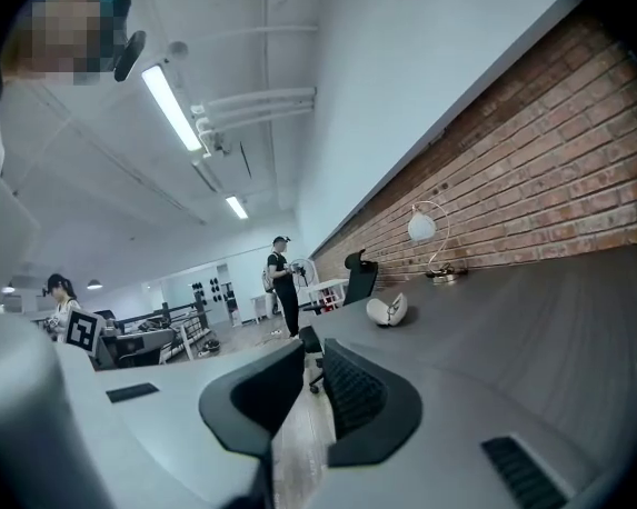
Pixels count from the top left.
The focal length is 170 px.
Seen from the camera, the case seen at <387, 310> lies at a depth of fifty-five centimetres.
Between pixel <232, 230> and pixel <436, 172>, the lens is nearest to pixel <436, 172>.
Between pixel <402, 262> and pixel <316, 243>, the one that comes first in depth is pixel <402, 262>.
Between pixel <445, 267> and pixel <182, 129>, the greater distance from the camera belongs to pixel <182, 129>.
